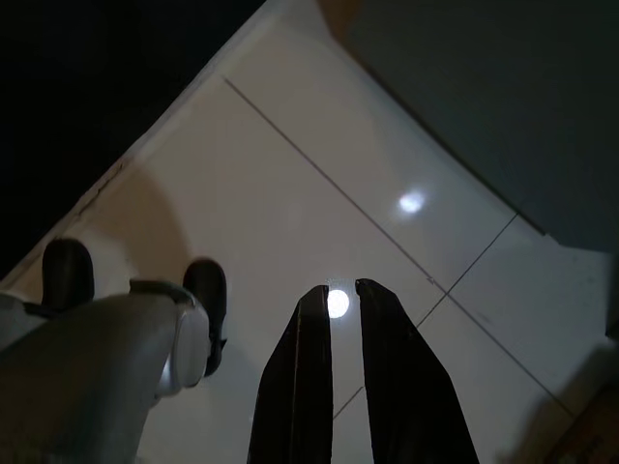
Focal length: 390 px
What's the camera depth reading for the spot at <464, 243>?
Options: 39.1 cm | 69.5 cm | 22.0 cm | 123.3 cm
69.5 cm
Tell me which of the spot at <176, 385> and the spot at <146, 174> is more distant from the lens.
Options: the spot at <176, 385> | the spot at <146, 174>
the spot at <146, 174>
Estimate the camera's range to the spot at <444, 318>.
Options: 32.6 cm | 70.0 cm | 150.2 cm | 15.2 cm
70.0 cm
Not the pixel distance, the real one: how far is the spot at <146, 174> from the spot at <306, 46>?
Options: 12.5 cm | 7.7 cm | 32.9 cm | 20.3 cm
32.9 cm
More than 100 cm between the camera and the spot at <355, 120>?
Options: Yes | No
No
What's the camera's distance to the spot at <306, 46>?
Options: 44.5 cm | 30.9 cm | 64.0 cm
64.0 cm
